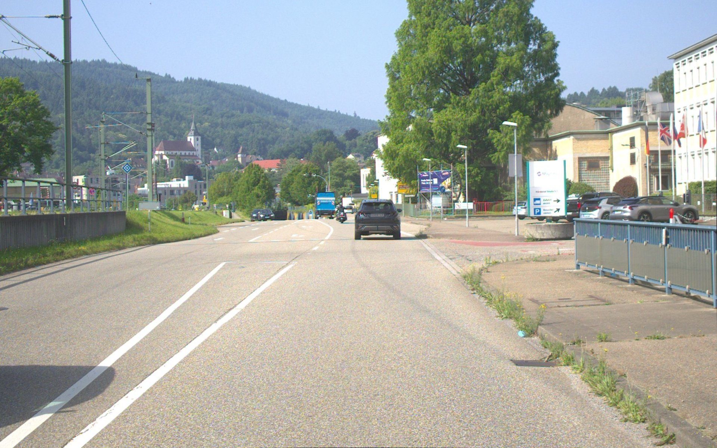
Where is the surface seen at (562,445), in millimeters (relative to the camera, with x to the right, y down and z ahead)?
(1357, 1475, 8387)

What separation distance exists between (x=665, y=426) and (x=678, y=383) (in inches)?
76.6

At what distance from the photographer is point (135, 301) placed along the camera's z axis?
20.3m

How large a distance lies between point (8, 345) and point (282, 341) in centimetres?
304

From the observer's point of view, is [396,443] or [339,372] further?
[339,372]

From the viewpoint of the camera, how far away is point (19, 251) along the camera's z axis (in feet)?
102

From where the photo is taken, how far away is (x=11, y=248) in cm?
3099

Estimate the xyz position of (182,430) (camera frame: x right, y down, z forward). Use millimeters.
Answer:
(-1188, 1433, 8757)

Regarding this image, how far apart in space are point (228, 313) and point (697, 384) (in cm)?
894

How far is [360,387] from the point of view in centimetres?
1091

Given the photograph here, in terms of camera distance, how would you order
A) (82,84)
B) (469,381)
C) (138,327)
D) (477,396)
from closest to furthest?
(477,396)
(469,381)
(138,327)
(82,84)

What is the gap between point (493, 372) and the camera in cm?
1199

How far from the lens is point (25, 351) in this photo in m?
13.5

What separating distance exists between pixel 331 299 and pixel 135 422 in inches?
460

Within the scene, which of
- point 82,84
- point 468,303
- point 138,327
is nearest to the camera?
point 138,327

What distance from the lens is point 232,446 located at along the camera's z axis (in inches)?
325

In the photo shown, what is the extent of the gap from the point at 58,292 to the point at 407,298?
6017mm

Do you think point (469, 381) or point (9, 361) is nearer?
point (469, 381)

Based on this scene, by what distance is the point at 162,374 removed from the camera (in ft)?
38.5

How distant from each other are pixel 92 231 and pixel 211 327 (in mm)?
29941

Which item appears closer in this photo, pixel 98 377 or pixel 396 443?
pixel 396 443

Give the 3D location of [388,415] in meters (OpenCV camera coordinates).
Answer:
(0.24, 1.45, 9.51)

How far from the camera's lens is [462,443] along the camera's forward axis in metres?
8.45
